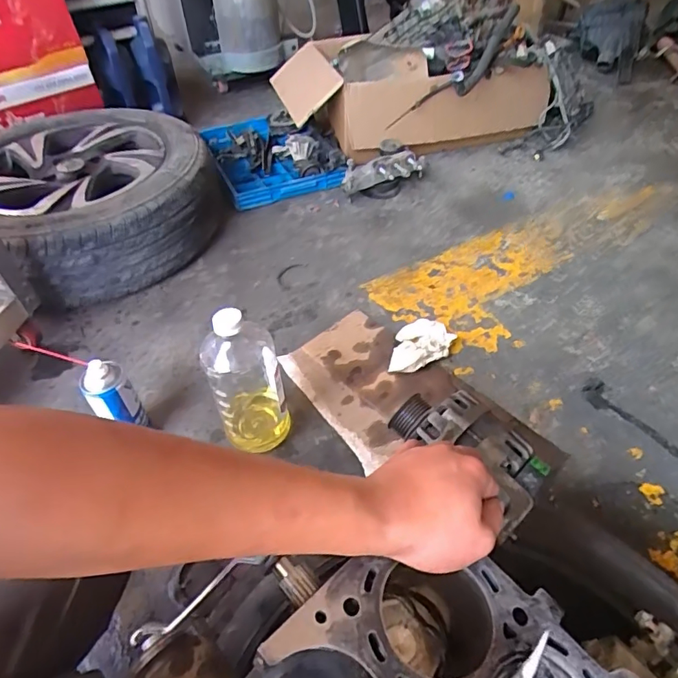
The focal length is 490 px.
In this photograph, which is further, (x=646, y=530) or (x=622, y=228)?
(x=622, y=228)

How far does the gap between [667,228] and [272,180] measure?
1017 mm

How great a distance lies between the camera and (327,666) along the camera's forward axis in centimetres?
34.3

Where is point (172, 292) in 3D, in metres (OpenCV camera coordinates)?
(-0.386, -0.107, 1.146)

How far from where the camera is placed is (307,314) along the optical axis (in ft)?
3.531

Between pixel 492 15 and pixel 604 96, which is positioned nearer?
pixel 492 15

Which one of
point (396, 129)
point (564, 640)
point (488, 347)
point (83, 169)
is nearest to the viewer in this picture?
point (564, 640)

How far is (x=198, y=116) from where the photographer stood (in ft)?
7.280

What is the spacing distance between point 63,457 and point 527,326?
3.172ft

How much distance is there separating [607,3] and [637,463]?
68.32 inches

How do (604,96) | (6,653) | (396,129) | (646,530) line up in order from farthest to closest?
(604,96), (396,129), (646,530), (6,653)

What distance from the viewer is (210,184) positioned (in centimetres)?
124.1

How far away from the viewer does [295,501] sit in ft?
0.923

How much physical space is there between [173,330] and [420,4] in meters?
1.266

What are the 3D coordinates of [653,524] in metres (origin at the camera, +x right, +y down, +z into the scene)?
(0.468, 0.277, 0.737)

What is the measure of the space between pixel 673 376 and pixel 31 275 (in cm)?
127.4

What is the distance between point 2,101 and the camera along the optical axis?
140.0 cm

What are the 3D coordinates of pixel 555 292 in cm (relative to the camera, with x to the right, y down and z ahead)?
(47.8, -10.4, 109.1)

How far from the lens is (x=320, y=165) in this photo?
4.525ft

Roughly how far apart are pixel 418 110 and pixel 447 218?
309mm

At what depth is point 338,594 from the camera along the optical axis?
1.037ft

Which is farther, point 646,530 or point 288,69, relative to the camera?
point 288,69

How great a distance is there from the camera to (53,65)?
51.60 inches
